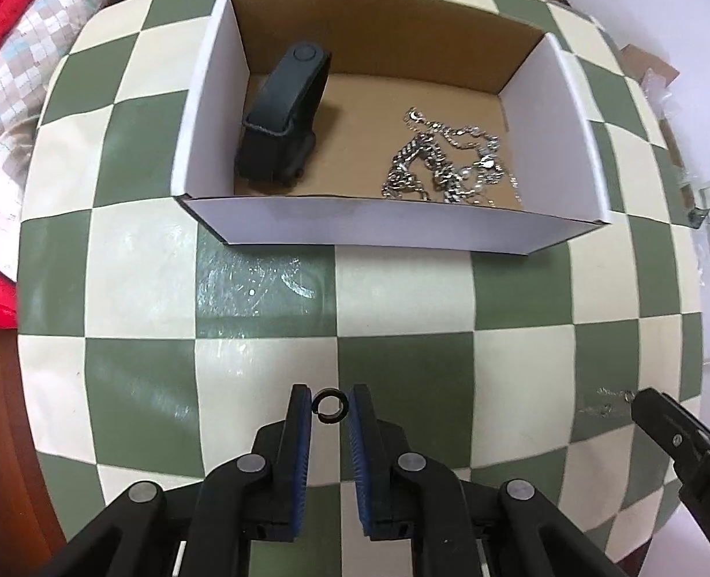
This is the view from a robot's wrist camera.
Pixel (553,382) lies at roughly 19 cm from the camera.
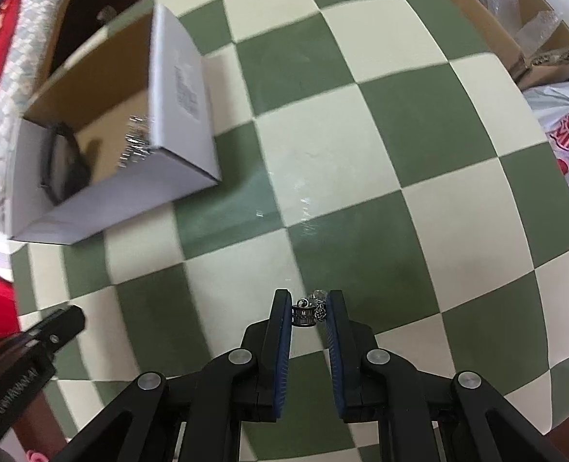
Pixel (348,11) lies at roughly 19 cm from the camera.
